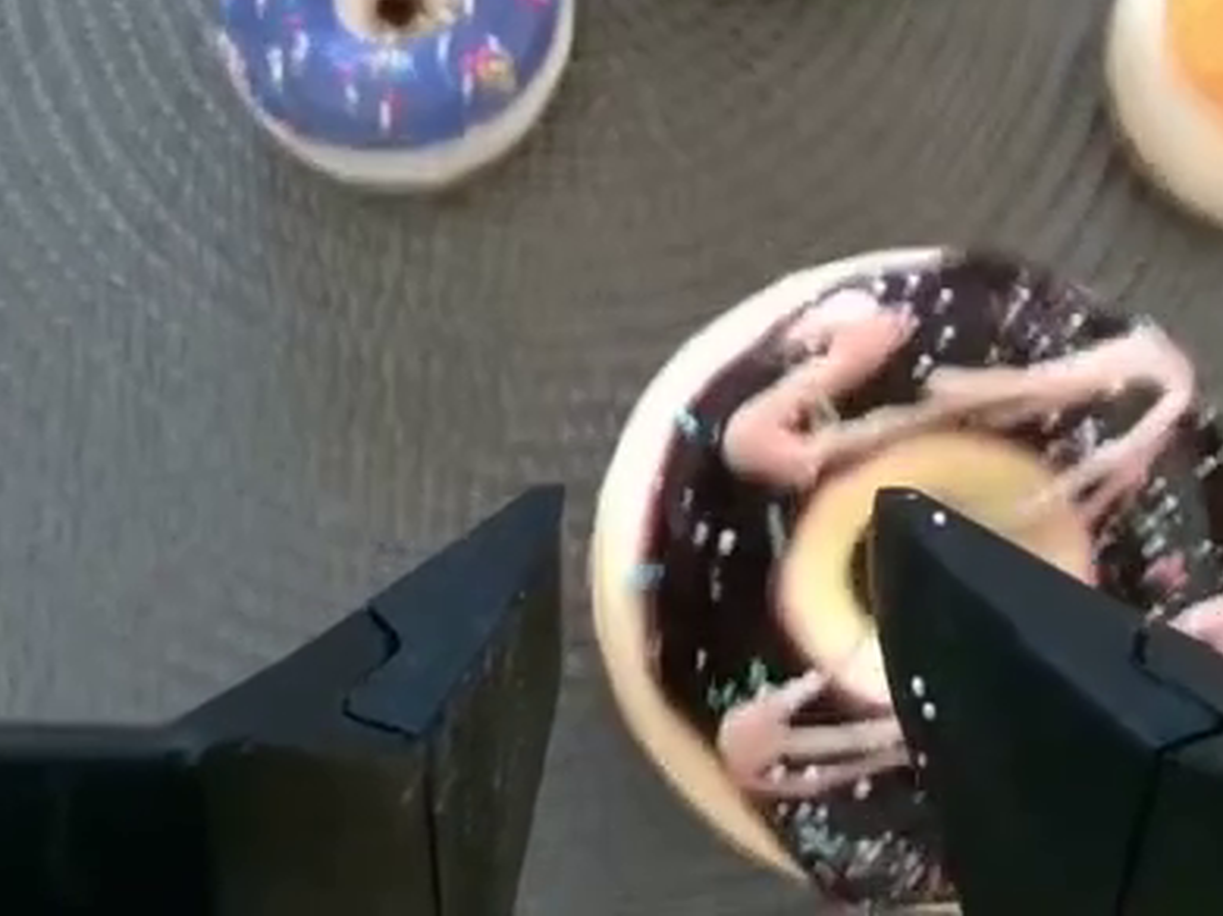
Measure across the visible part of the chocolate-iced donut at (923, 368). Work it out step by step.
Physical size ≈ 7.5 cm
Opposite edges: (659, 762), (1160, 334)
Apparent size = sqrt((1160 - 659)^2 + (762 - 334)^2) = 659 px
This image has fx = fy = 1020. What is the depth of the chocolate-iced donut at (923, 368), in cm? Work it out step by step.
Distance = focal length * physical size / apparent size = 1020 * 7.5 / 659 = 11.6 cm
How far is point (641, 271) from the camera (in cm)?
14.5
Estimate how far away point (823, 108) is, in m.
0.149
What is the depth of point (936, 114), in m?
0.149
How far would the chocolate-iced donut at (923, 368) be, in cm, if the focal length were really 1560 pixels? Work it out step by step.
Distance = focal length * physical size / apparent size = 1560 * 7.5 / 659 = 17.8 cm
